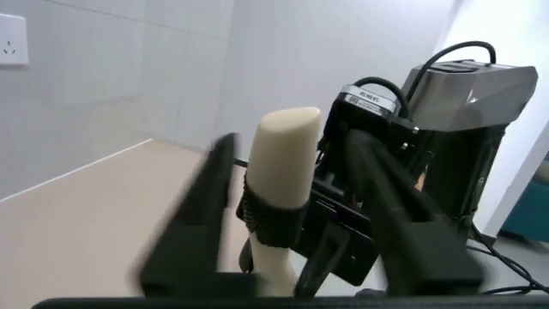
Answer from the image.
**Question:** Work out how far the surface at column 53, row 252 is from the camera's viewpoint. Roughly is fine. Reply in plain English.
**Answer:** I'd estimate 19 inches.

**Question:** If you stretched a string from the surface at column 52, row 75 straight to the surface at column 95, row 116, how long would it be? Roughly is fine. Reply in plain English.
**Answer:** I get 7 inches.

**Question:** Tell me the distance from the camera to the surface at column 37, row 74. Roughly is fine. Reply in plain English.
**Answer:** Approximately 23 inches.

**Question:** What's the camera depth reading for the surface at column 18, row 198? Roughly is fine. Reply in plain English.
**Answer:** I'd estimate 24 inches.

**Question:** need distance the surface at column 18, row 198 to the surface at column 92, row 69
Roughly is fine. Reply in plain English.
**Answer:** I'd say 14 inches.

